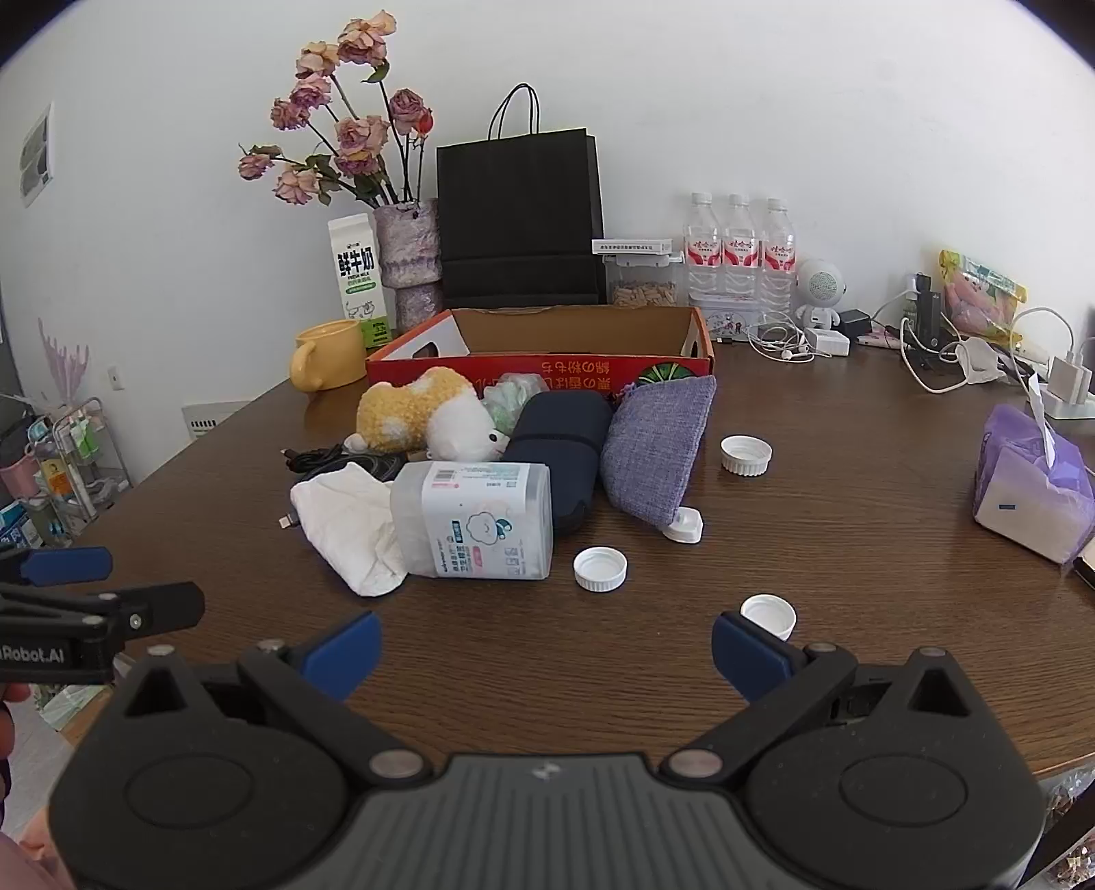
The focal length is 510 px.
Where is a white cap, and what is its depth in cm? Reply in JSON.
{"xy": [599, 567], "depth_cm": 29.2}
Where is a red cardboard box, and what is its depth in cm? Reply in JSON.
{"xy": [477, 341], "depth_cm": 67.5}
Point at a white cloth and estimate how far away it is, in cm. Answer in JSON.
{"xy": [343, 508], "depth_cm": 32.8}
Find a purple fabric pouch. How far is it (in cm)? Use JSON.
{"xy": [655, 430], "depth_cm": 32.8}
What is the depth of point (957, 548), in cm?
27.7
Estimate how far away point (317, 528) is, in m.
0.311
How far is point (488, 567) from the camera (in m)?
0.285
